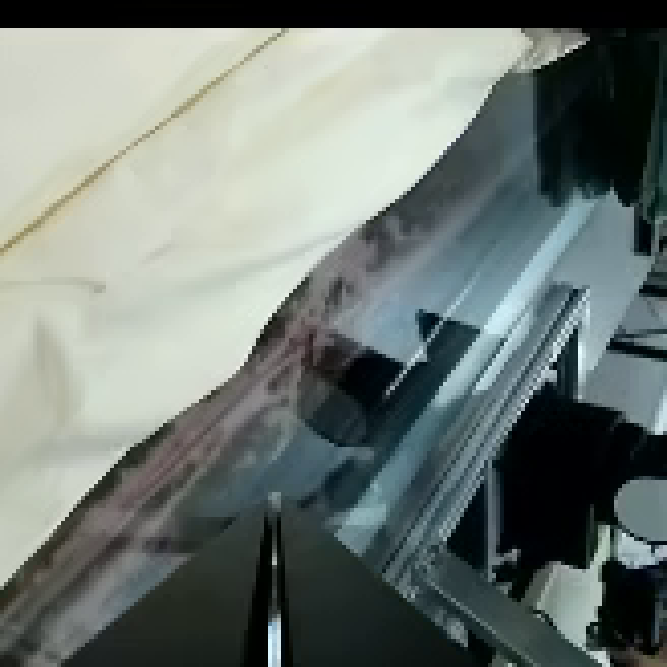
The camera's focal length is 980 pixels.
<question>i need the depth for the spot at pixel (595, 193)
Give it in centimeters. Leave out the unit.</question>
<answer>89.9</answer>
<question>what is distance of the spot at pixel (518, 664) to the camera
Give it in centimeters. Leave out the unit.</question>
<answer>59.9</answer>
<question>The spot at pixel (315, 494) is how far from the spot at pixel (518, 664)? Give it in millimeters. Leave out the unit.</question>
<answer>181</answer>
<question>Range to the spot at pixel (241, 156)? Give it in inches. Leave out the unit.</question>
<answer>14.4</answer>
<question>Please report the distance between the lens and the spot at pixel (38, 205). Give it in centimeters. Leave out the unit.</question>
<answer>29.1</answer>
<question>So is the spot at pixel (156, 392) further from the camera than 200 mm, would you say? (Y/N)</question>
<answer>Y</answer>
